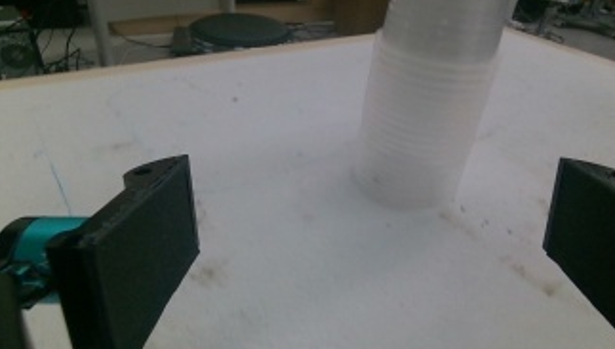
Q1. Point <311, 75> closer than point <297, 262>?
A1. no

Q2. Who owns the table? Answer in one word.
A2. Unknown

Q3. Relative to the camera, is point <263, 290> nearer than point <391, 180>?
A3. yes

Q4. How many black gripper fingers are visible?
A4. There are two black gripper fingers.

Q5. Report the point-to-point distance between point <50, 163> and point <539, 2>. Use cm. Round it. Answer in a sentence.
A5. From point <50, 163> to point <539, 2> it is 323 centimetres.

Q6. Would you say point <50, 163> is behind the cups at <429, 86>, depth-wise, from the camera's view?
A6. yes

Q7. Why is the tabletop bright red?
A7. It isn't; it's white.

